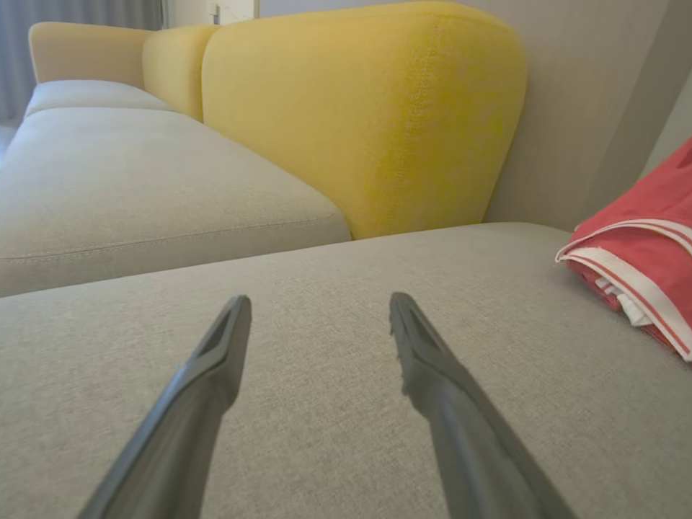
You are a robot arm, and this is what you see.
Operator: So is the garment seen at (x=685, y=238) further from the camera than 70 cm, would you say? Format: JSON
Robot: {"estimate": false}
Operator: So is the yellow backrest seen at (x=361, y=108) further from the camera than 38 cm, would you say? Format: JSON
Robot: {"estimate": true}
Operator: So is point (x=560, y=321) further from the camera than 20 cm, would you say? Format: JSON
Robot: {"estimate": true}
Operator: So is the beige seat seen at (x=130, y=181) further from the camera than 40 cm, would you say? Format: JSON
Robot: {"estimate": true}
